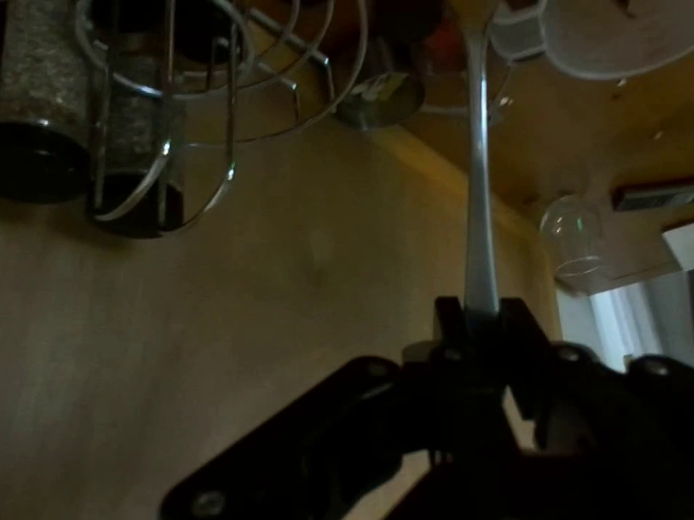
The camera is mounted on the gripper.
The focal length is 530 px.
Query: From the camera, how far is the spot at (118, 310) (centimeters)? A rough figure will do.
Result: 31 cm
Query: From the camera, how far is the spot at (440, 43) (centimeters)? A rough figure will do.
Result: 47 cm
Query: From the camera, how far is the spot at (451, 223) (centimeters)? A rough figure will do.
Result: 63 cm
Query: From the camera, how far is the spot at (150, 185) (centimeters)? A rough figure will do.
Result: 26 cm
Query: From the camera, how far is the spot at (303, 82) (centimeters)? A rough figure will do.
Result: 49 cm
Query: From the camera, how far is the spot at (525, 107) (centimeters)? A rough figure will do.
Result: 58 cm
